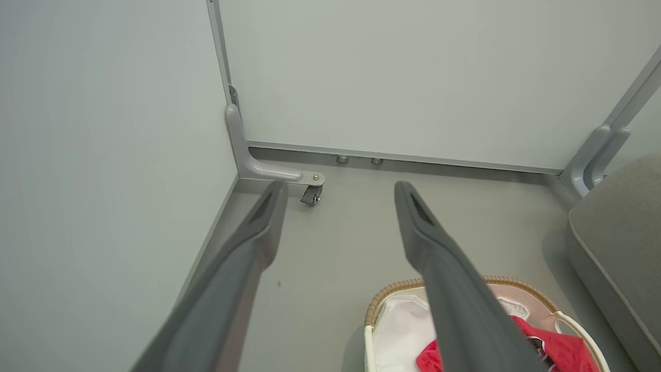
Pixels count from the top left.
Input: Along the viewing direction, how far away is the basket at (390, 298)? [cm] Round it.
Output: It's about 39 centimeters away.
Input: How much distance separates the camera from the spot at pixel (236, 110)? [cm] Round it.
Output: It's 53 centimeters away.
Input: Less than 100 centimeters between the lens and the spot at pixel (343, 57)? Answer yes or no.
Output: yes
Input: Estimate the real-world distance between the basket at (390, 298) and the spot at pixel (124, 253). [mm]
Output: Around 344 millimeters, point to point.
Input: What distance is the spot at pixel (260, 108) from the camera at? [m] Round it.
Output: 0.65 meters, roughly.
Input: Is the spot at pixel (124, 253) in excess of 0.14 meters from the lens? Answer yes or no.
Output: yes
